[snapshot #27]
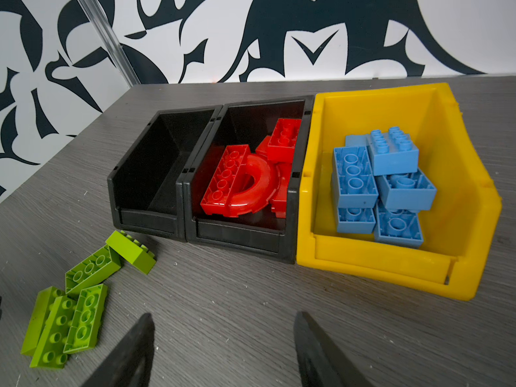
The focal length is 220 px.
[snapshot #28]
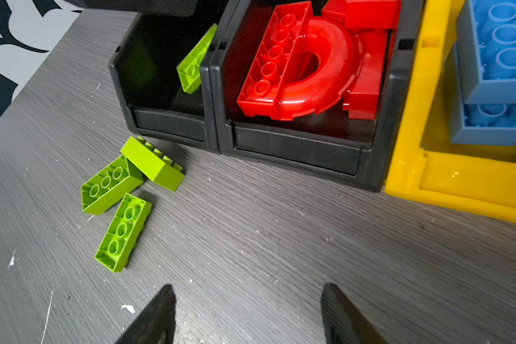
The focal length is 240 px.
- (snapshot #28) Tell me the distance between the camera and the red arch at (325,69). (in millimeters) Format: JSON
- {"result_mm": 170}
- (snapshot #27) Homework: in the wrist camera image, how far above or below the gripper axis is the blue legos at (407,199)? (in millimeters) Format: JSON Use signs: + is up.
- {"up_mm": 2}
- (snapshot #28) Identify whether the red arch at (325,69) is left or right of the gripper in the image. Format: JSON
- {"result": "right"}
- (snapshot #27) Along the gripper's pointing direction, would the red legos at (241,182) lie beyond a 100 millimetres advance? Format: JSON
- {"result": true}
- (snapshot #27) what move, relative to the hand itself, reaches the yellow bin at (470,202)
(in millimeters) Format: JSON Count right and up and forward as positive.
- {"right_mm": 168, "up_mm": 16, "forward_mm": 69}
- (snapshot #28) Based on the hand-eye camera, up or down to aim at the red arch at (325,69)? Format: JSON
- {"result": "up"}
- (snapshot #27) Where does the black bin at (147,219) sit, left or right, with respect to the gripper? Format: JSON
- {"result": "left"}
